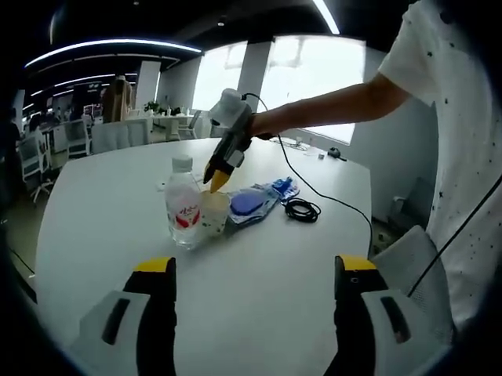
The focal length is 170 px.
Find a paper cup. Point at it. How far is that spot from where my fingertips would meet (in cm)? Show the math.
Where the fingertips would meet: pixel (252, 249), depth ≈ 12.4 cm
Paper cup: pixel (215, 203), depth ≈ 31.2 cm
Ahead = object depth - fingertip depth = 31.2 - 12.4 = 18.8 cm
Right of the fingertips ≈ -7.5 cm
Down from the fingertips ≈ -1.8 cm
Distance = sqrt(ahead^2 + right^2 + down^2) = sqrt(18.8^2 + (-7.5)^2 + (-1.8)^2) = 20.3 cm
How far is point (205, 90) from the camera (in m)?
3.629
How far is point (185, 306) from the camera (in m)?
0.180
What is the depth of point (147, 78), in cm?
378.1
